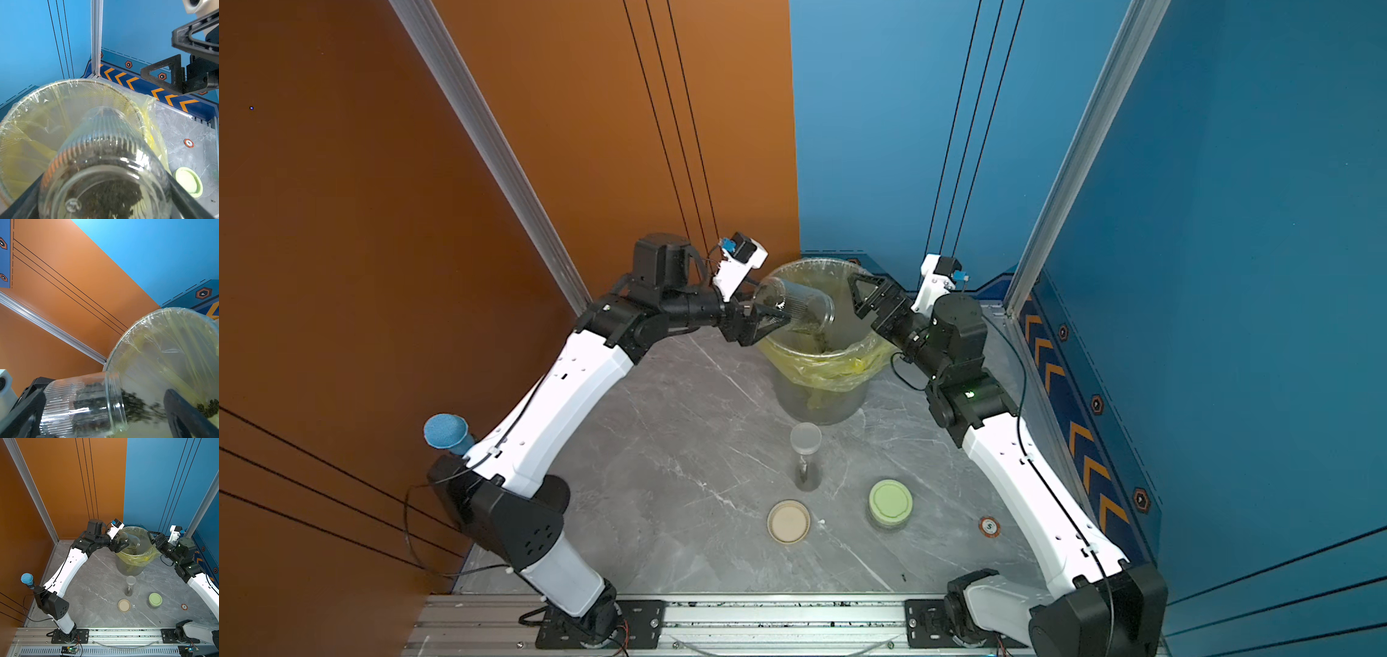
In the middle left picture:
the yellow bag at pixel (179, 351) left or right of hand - right
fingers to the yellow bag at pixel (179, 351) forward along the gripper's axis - 0.178 metres
